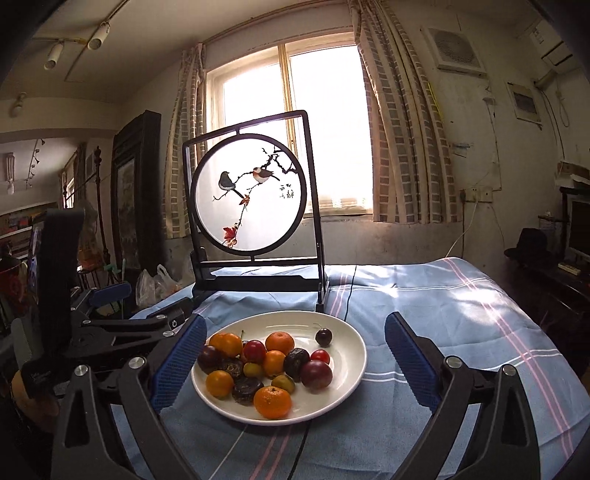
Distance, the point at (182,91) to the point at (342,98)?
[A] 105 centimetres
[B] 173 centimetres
[A]
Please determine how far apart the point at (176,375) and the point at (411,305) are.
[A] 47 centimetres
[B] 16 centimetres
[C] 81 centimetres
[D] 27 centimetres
[A]
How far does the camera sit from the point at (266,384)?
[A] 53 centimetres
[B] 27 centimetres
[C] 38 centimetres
[B]
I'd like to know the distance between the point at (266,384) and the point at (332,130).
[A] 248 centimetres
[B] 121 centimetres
[B]
